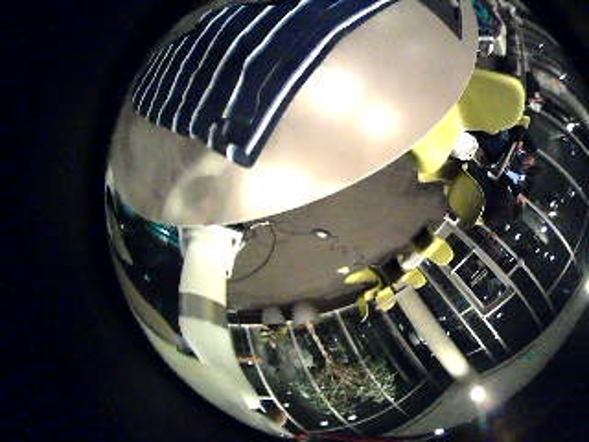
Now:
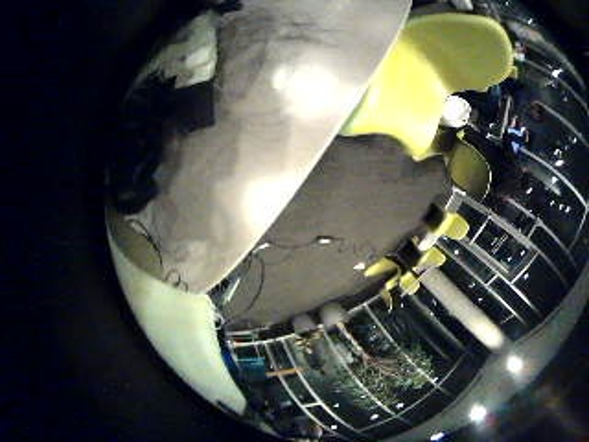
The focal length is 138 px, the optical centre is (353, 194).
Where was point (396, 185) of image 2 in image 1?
[398, 199]
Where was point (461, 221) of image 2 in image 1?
[447, 249]
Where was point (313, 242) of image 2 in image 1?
[311, 233]
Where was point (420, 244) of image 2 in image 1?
[404, 262]
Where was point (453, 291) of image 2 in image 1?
[426, 315]
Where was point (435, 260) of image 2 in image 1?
[415, 281]
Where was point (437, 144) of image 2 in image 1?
[441, 171]
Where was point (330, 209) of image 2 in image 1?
[336, 205]
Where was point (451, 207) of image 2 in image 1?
[441, 233]
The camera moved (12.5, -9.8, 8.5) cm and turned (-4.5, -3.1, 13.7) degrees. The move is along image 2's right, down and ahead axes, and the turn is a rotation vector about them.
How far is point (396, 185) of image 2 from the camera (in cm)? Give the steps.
In image 1: (398, 199)
Lens distortion: small
Without the rotation = (398, 199) rotated by (4.5, 3.1, -13.7) degrees = (405, 176)
Shift in x = 405 − 396 = 9 px, too small to triangulate
Depth by eye ≈ 145.3 cm
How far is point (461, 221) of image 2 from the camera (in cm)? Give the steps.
In image 1: (447, 249)
Lens distortion: too large to triangulate
Depth by eye ≈ 206.8 cm
